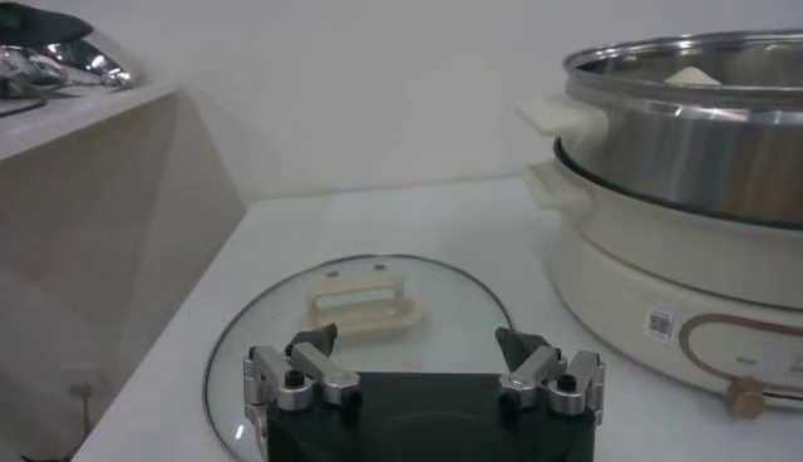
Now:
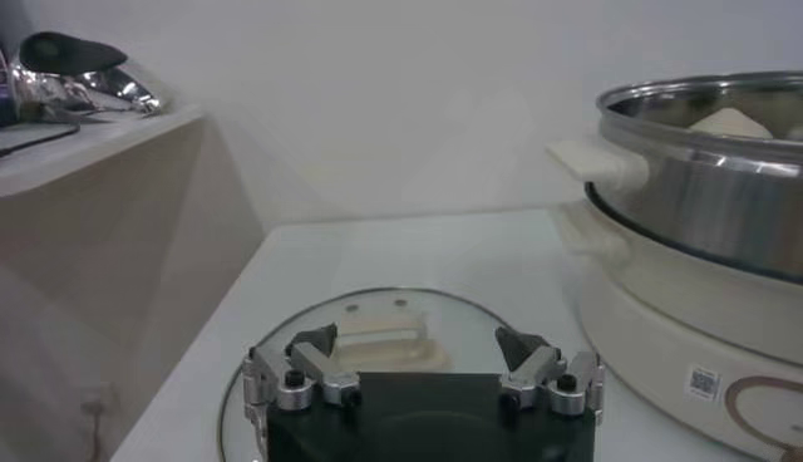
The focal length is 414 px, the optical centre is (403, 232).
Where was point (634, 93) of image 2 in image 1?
[600, 55]
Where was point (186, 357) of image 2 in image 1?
[170, 326]
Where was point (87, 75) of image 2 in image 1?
[52, 48]
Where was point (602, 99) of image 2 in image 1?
[569, 61]
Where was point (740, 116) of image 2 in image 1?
[700, 73]
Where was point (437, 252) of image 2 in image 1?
[416, 221]
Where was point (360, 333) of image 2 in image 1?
[338, 293]
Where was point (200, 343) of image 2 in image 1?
[183, 313]
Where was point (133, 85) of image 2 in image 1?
[102, 58]
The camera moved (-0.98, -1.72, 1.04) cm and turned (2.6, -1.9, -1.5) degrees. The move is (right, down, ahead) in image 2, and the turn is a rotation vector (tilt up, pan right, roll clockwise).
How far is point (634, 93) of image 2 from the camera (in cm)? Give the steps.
In image 1: (600, 55)
Lens distortion: small
Without the rotation = (600, 55) rotated by (-2.6, 1.9, 1.5) degrees = (618, 79)
Parallax in x = 618 − 634 = -16 px
Pixels from centre = 618 − 403 = 215 px
Depth = (focal length × move right − pixels from centre × move ahead) ÷ parallax = (414 × (-0.98) − 215 × 1.04) ÷ (-16) = (-405.72 − 223.6) ÷ (-16) = -629.32 ÷ (-16) = 39.3 cm
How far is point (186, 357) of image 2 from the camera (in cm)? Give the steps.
In image 1: (170, 326)
Lens distortion: small
Without the rotation = (170, 326) rotated by (-2.6, 1.9, 1.5) degrees = (183, 338)
Parallax in y = 338 − 357 = -19 px
Pixels from centre = 338 − 232 = 106 px
Depth = (focal length × move down − pixels from centre × move ahead) ÷ parallax = (414 × (-1.72) − 106 × 1.04) ÷ (-19) = (-712.08 − 110.24) ÷ (-19) = -822.32 ÷ (-19) = 43.3 cm
